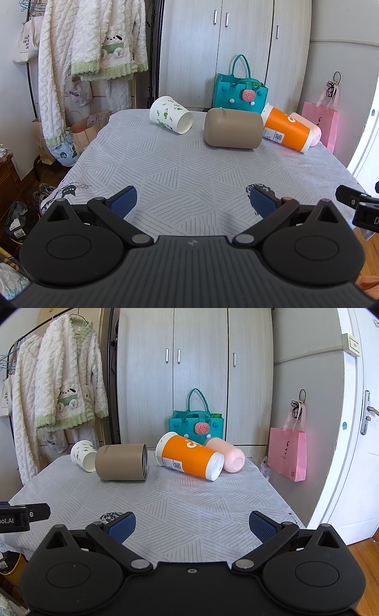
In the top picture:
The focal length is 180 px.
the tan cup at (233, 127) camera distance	31.1 centimeters
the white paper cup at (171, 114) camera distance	36.1 centimeters
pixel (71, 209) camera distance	7.1 centimeters
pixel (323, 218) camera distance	7.2 centimeters
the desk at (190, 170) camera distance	27.7 centimeters
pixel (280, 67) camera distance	101.5 centimeters
